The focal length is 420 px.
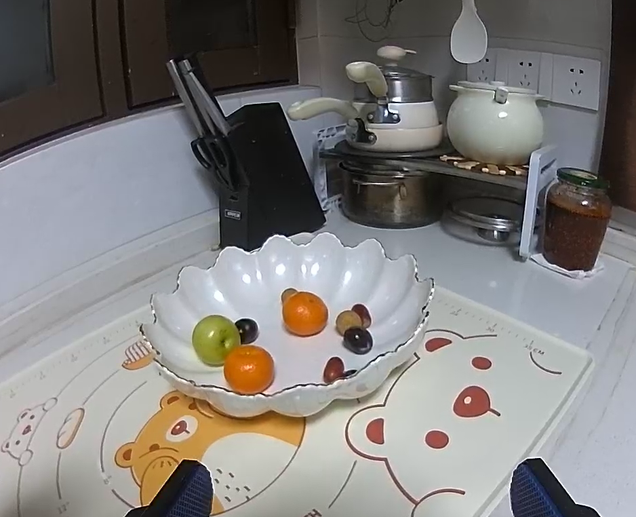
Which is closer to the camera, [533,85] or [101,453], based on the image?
[101,453]

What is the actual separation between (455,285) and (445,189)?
10.79 inches

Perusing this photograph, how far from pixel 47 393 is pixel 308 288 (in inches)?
13.57

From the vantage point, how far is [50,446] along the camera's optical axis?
32.3 centimetres

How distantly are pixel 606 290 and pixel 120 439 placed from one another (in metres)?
0.638

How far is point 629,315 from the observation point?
1.435ft

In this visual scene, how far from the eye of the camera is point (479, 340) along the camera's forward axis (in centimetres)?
41.7

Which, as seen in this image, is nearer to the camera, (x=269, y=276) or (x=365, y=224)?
(x=269, y=276)

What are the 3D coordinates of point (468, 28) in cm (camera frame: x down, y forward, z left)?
(-39.2, 58.5, -22.8)

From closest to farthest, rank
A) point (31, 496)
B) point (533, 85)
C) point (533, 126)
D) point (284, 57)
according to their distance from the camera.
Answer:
point (31, 496), point (533, 126), point (533, 85), point (284, 57)

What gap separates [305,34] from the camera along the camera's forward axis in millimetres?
775

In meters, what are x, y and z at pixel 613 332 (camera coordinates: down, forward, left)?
(0.073, 0.409, -0.355)

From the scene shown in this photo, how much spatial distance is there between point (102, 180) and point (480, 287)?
56.3cm

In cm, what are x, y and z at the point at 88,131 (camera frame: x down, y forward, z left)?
(-21.0, 55.3, 34.9)

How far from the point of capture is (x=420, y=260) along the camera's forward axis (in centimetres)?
61.0

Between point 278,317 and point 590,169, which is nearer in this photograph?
point 278,317

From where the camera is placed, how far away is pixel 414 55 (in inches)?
30.74

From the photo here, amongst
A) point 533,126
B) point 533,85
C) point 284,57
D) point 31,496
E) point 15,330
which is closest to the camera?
point 31,496

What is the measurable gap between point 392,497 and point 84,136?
0.596 m

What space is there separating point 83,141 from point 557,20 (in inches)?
30.20

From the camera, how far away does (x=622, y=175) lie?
537 mm

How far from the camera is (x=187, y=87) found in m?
0.556

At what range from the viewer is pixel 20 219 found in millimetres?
486
